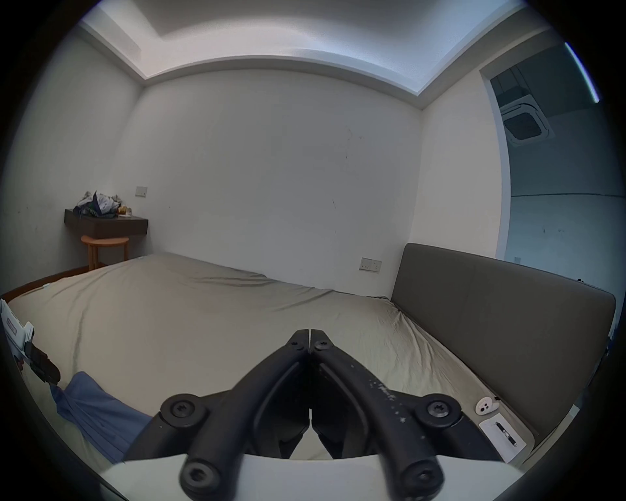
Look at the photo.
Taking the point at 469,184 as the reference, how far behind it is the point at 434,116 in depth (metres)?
Approx. 0.30 meters
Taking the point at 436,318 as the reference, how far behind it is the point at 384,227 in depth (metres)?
Approx. 0.54 meters
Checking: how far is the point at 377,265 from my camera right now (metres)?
Approx. 1.43 meters
